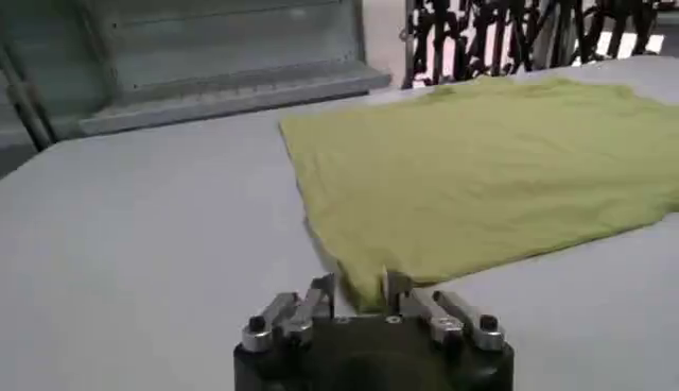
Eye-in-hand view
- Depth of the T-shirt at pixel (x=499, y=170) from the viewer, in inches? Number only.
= 14
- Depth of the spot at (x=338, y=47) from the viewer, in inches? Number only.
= 54
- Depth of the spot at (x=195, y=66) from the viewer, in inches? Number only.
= 50
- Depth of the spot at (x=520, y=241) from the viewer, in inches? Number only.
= 10
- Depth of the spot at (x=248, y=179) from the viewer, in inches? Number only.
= 15
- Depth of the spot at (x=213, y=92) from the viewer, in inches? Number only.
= 43
